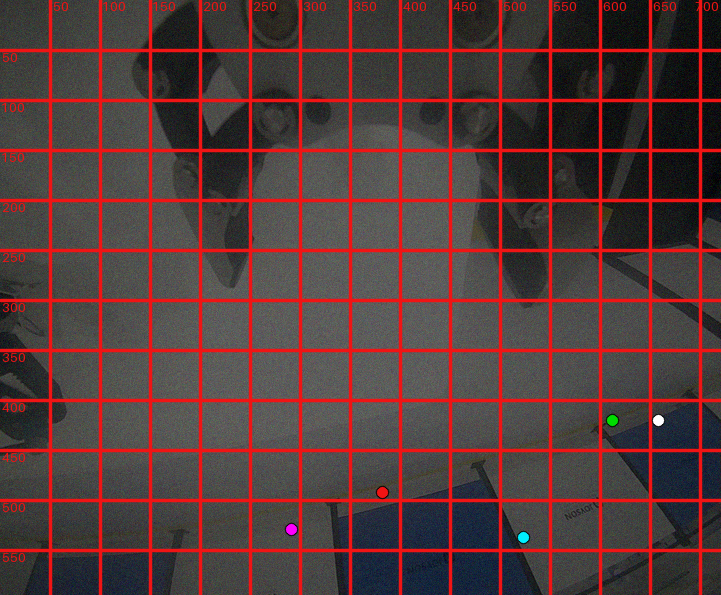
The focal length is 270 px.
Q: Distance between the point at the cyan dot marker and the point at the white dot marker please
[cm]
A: ~228 cm
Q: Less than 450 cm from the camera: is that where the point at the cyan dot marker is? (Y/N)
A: Y
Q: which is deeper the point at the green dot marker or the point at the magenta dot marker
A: the point at the green dot marker
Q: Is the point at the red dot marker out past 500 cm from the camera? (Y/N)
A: N
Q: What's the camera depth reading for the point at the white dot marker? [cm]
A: ~289 cm
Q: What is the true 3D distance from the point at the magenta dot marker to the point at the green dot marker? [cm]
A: ~369 cm
